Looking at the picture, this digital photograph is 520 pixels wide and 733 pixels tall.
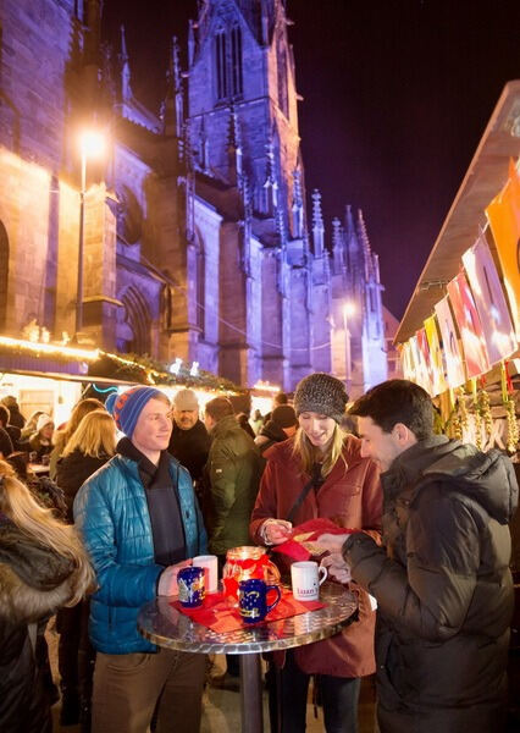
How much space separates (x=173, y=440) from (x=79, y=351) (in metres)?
4.22

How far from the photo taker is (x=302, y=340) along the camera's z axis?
35.2 m

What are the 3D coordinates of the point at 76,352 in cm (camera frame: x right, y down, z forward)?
(-339, -26, 911)

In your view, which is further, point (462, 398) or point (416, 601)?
point (462, 398)

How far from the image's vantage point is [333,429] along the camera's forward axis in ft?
9.62

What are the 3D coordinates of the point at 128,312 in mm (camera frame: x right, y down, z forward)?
(-5350, -2215, 20109)

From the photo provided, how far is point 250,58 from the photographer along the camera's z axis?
39406 millimetres

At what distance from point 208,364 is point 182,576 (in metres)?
23.8

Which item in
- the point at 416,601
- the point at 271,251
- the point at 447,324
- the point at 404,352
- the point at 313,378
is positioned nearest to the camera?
the point at 416,601

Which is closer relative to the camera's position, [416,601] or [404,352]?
[416,601]

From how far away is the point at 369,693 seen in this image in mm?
4238

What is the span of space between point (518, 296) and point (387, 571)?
2.19 meters

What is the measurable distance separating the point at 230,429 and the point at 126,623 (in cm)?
234

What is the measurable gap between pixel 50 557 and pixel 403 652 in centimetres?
143

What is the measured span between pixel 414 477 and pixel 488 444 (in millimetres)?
3234

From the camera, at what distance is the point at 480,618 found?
175cm

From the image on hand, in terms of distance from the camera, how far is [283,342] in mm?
31578

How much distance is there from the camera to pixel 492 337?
3.75 m

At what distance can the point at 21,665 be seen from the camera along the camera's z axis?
194 centimetres

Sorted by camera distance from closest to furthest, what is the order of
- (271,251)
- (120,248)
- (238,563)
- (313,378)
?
(238,563) < (313,378) < (120,248) < (271,251)

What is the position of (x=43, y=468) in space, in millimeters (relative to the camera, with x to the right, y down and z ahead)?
(-3162, 1488, 7199)

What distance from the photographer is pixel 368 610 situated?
2.64 metres
